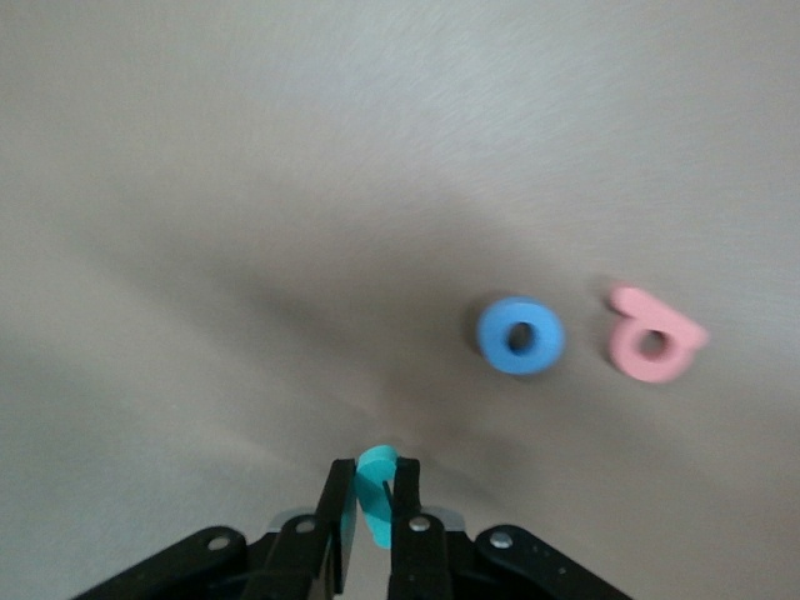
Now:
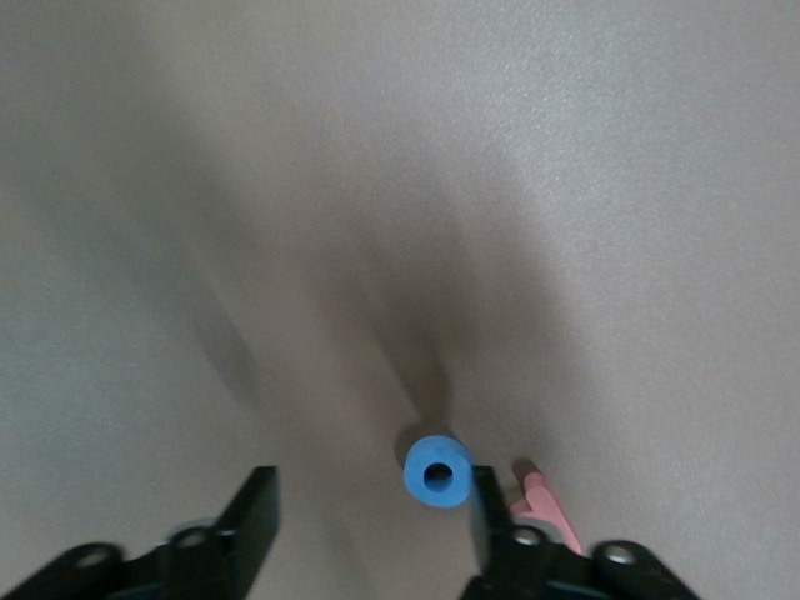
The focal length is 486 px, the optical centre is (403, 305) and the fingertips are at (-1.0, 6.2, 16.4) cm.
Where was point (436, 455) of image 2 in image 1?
[508, 317]
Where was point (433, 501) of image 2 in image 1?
[530, 368]
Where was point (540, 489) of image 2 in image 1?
[630, 292]
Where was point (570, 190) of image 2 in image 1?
out of view
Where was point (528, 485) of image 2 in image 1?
[616, 296]
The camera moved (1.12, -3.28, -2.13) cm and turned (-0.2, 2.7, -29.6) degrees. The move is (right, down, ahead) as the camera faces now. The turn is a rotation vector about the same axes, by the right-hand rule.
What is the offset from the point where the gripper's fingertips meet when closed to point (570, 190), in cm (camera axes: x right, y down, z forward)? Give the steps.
Match in image 1: out of view, so can't triangulate
Estimated depth ~ 15.0 cm
Right of the camera = (x - centre x) * depth / focal length = (570 - 403) * 15.0 / 486 = 5.2 cm
Down from the camera = (y - centre y) * depth / focal length = (190 - 305) * 15.0 / 486 = -3.5 cm
From the fingertips = (right, down, depth) - fingertips = (5.2, -3.5, 15.0) - (-1.0, 6.2, 16.4) = (6.2, -9.7, -1.4) cm
Between the fingers? no
